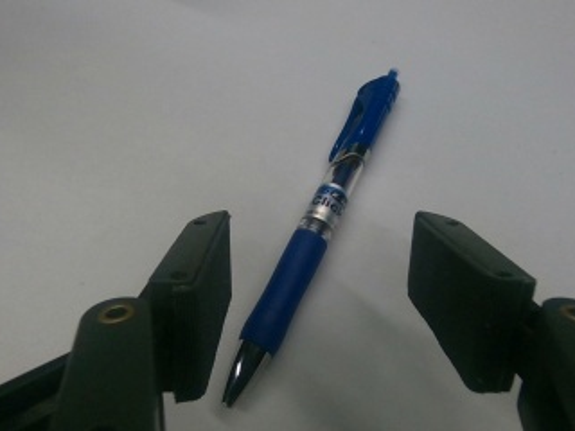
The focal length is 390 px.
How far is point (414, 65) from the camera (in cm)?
18.7
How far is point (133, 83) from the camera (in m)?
0.187
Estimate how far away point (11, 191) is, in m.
0.150
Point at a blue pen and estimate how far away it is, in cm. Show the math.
Position in the image: (306, 257)
Edge pixels: (296, 230), (326, 245)
Size in the image = sqrt((326 - 296)^2 + (245 - 230)^2) = 34 px
Real size ≈ 1.1 cm
Distance from the camera = focal length * real size / size in the image = 390 * 1.1 / 34 = 12.6 cm
